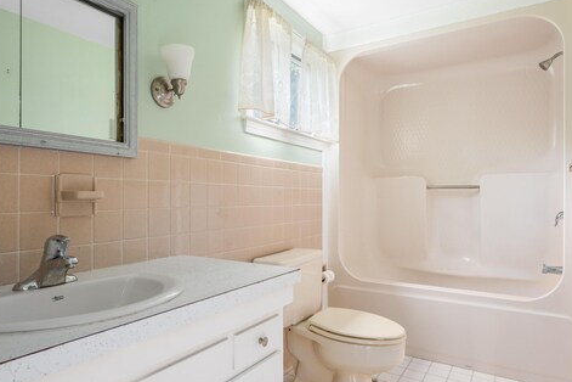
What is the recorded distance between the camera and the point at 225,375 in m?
0.95

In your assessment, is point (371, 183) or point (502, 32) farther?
point (371, 183)

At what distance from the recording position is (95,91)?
4.03 feet

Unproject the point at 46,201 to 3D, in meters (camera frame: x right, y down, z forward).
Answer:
(-0.69, 0.03, 1.10)

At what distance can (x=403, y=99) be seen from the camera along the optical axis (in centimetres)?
323

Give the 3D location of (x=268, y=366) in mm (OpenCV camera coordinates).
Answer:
(-50, 501, 1113)

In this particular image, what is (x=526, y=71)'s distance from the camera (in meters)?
2.78

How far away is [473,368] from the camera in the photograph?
92.1 inches

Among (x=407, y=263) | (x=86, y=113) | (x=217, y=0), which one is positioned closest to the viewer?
(x=86, y=113)

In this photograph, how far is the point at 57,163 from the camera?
112 centimetres

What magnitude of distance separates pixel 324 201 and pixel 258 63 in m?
1.19

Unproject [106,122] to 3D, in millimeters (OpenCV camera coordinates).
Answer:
(-594, -227, 1254)

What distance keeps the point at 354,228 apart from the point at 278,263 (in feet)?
4.09

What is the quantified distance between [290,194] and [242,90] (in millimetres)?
728

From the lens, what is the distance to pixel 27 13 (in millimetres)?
1053

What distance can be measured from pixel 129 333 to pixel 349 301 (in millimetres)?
2199

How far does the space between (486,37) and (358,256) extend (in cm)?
176

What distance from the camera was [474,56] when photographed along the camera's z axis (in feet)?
9.37

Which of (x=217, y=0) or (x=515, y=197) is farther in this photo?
(x=515, y=197)

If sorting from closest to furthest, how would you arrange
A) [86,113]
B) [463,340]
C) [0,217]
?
[0,217] → [86,113] → [463,340]

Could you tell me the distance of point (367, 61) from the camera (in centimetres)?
298

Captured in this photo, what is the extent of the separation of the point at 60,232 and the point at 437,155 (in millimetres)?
2767

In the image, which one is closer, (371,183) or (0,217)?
(0,217)
